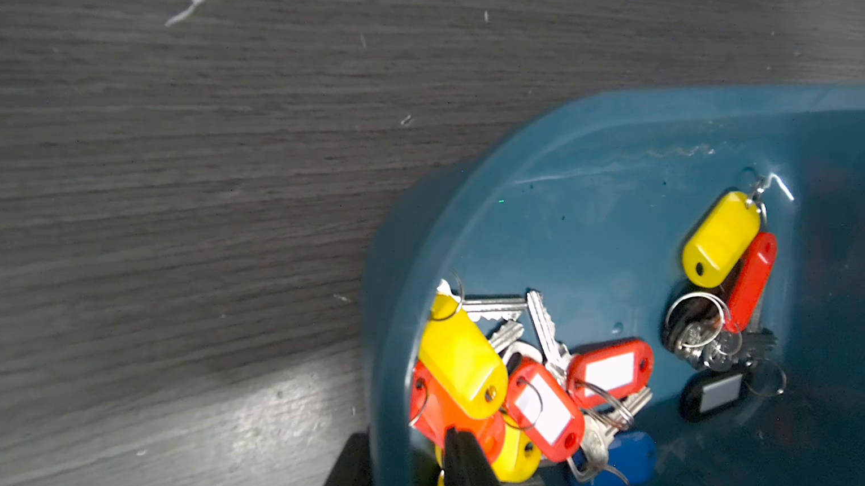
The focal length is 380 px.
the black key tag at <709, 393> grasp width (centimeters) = 1.9
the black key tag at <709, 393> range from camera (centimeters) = 16.9
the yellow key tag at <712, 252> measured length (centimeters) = 4.1
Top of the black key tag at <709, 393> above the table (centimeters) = 1.7
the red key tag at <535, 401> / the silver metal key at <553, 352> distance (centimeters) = 1.8
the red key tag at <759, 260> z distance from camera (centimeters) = 16.5
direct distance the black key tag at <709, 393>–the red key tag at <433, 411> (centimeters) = 14.1
